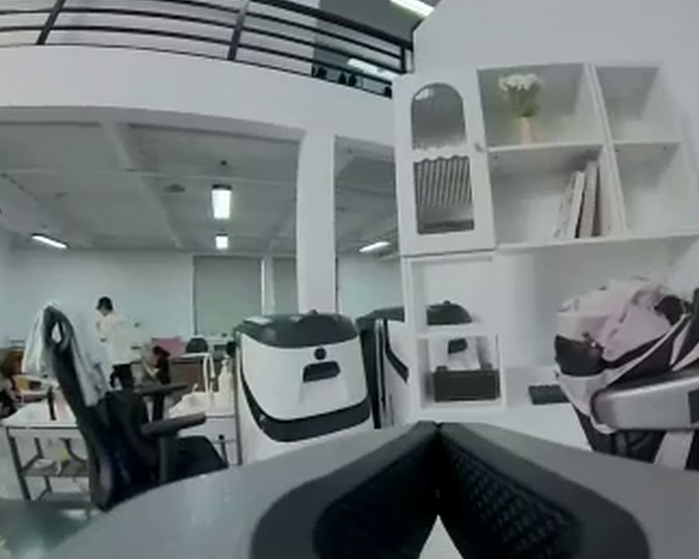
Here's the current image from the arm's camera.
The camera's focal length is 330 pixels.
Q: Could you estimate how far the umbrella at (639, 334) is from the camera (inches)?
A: 5.8 inches
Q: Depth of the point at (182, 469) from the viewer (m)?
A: 1.281 meters
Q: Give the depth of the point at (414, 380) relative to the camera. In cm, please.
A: 100.3 centimeters
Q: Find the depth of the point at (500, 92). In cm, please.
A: 96.5 centimeters
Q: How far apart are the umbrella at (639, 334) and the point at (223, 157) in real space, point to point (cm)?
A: 357.0 centimeters
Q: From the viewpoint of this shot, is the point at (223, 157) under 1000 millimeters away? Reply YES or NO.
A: NO
